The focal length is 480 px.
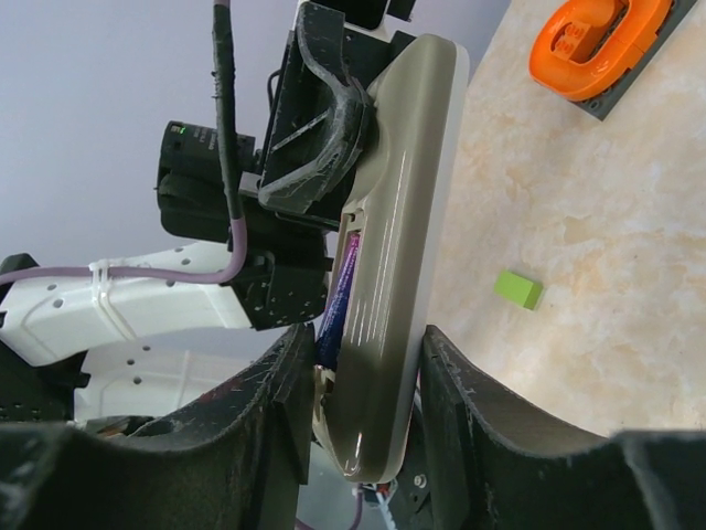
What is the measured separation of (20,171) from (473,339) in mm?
606

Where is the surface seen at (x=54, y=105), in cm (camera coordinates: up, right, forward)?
(20.0, -37.3, 61.5)

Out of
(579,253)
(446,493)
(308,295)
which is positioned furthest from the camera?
(579,253)

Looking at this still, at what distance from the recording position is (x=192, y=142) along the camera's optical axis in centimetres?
31.0

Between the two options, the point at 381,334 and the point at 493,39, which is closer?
the point at 381,334

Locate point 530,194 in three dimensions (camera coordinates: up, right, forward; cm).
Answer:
(7.4, 18.7, 49.3)

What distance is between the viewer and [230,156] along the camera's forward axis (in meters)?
0.256

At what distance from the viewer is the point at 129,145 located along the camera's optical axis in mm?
653

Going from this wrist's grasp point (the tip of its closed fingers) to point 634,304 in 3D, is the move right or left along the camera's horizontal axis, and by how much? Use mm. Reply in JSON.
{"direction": "right", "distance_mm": 211}

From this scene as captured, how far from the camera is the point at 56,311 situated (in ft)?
1.161

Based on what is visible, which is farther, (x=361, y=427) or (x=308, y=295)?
(x=308, y=295)

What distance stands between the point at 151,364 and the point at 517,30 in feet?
1.930

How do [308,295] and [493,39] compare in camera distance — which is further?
[493,39]

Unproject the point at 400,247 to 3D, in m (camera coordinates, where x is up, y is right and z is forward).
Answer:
(0.005, 0.013, 0.129)

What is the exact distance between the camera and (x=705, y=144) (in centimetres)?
34.0

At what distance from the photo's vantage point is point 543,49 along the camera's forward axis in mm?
502

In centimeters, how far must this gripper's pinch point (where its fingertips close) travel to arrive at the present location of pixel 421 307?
2.5

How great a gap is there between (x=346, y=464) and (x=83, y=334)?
312 millimetres

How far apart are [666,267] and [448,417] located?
12.93 inches

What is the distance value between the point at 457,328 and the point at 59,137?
1.824 ft

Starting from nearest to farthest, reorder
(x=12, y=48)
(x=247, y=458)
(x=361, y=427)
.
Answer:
(x=247, y=458) < (x=361, y=427) < (x=12, y=48)

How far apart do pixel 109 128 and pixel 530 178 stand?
533 mm

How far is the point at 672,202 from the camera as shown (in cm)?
34.9

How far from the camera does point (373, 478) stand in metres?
0.129

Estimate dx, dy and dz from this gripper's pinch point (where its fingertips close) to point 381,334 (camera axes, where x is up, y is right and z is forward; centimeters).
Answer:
(0.3, 0.3, -2.0)

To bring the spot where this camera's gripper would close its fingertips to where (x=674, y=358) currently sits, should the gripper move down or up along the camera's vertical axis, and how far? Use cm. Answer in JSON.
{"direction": "down", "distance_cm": 4.3}

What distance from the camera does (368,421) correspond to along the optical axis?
0.127 meters
